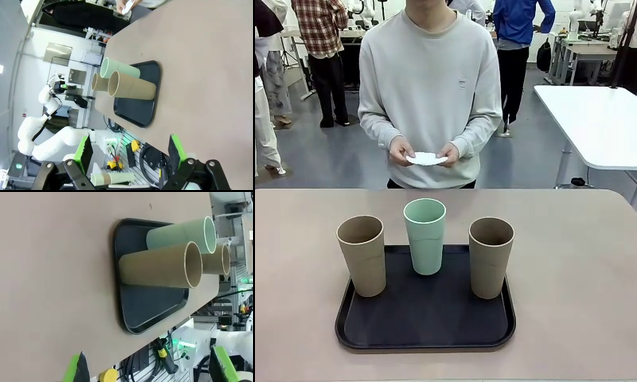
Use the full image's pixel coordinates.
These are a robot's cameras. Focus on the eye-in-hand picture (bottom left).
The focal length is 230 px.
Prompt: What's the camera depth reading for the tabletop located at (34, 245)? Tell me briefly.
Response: I'd estimate 33.3 cm.

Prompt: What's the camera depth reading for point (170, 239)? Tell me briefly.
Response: I'd estimate 51.6 cm.

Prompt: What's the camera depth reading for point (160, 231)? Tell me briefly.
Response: I'd estimate 53.7 cm.

